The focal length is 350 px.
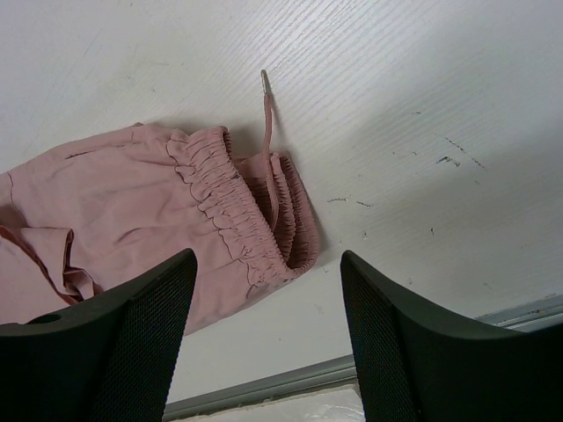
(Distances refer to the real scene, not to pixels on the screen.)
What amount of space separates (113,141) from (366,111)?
8.81 inches

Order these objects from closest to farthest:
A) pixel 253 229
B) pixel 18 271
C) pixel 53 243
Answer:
pixel 253 229 < pixel 53 243 < pixel 18 271

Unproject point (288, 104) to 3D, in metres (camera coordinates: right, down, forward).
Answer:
(0.006, -0.087, 0.267)

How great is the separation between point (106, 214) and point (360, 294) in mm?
300

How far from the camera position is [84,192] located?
0.341m

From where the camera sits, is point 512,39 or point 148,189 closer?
point 512,39

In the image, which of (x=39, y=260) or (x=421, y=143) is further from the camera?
(x=39, y=260)

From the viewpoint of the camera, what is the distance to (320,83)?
25.2 centimetres

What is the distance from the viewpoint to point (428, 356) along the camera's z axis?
62 mm

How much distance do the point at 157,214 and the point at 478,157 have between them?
253 millimetres

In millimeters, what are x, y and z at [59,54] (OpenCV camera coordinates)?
(-218, -159, 333)

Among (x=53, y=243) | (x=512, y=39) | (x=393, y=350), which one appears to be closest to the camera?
(x=393, y=350)

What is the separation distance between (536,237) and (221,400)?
0.412 meters

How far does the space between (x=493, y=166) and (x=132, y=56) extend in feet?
1.000

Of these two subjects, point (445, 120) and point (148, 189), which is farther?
point (148, 189)

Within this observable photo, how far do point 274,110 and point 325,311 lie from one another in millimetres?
192

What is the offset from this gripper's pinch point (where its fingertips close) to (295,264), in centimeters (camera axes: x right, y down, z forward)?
(1.7, 2.3, 13.6)

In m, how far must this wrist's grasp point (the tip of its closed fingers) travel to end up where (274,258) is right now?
0.115

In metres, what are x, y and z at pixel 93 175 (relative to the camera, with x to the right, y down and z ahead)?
(-0.179, -0.039, 0.326)

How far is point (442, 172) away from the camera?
24.3cm

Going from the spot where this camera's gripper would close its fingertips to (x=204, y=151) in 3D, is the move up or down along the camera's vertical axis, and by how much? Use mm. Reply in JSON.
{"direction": "up", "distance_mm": 64}

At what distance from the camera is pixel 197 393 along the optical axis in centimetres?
47.3

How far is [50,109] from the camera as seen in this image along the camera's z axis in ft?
1.202

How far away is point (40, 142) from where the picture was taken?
39.3 cm

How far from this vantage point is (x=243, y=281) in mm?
293

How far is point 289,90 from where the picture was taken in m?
0.262

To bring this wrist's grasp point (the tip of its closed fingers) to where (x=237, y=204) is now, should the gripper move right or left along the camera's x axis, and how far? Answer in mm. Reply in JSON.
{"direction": "left", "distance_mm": 28}
